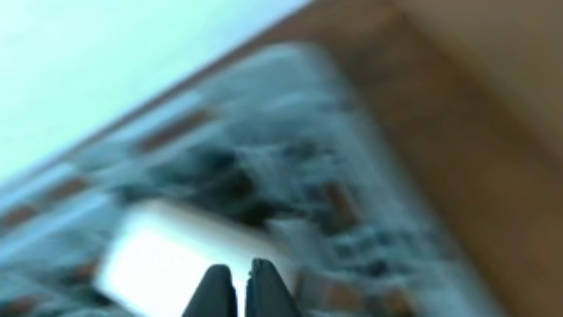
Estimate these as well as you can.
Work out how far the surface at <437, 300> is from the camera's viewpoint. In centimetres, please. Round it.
about 34 centimetres

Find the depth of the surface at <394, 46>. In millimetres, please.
about 447 millimetres

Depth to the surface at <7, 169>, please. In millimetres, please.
about 477 millimetres

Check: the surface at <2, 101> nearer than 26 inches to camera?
yes

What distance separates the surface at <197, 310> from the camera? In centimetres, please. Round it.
about 8 centimetres

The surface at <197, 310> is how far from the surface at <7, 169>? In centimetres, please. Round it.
about 46 centimetres

